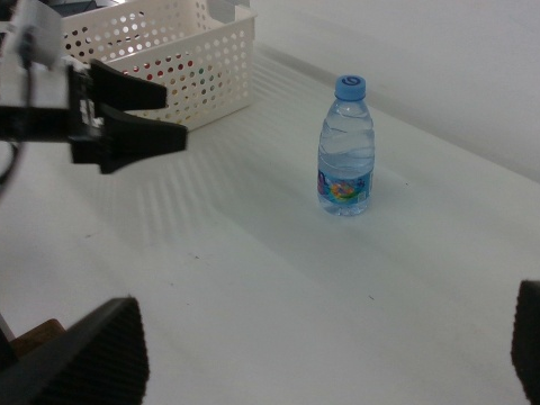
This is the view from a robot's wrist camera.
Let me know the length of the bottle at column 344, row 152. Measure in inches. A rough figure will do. Approximately 6 in.
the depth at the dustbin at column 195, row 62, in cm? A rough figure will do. Approximately 70 cm.
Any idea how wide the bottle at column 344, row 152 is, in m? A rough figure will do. Approximately 0.06 m.
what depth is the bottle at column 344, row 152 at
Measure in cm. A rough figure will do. Approximately 55 cm.
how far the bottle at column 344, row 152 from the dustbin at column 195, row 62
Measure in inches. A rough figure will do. Approximately 11 in.
